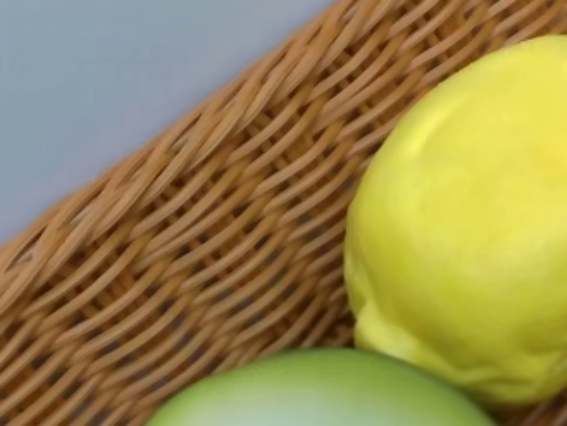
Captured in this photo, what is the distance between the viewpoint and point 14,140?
0.244 m

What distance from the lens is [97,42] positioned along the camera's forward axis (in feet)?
0.801

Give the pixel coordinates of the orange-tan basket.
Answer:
[24, 344]

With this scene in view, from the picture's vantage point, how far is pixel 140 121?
0.262 meters

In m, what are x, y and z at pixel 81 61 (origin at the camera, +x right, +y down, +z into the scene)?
(-0.046, -0.034, 0.244)

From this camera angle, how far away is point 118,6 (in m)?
0.242

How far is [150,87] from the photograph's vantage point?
0.259m

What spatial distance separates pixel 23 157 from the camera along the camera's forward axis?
24.8 centimetres

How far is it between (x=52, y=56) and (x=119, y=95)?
0.069 feet

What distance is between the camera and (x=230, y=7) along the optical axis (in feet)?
0.856

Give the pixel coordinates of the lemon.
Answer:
(531, 214)

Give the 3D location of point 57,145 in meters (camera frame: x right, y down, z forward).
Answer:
(-0.053, -0.016, 0.251)

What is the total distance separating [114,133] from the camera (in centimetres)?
25.9
